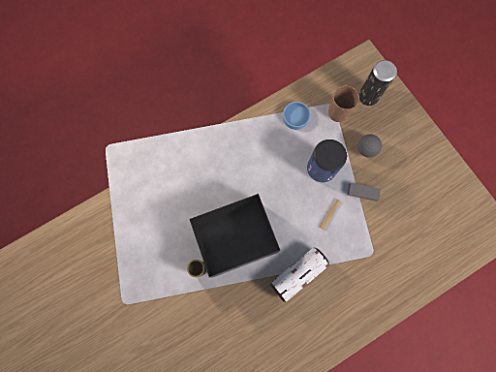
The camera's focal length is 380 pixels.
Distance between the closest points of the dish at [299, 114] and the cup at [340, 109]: 4.7 centimetres
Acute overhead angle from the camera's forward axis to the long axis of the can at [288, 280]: 55 deg
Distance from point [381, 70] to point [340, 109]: 12.2 centimetres
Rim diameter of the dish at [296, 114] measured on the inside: 6.3 centimetres
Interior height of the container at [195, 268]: 5.7 centimetres
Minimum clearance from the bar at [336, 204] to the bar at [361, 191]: 2.2 centimetres
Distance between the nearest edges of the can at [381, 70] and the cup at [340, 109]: 3.4 centimetres
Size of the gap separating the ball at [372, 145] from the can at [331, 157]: 5.8 centimetres
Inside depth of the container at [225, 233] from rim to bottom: 9.3 centimetres
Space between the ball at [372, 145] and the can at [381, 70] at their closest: 8.9 centimetres
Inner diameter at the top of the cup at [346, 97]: 5.8 centimetres
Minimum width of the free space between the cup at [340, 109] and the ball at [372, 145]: 6.1 centimetres
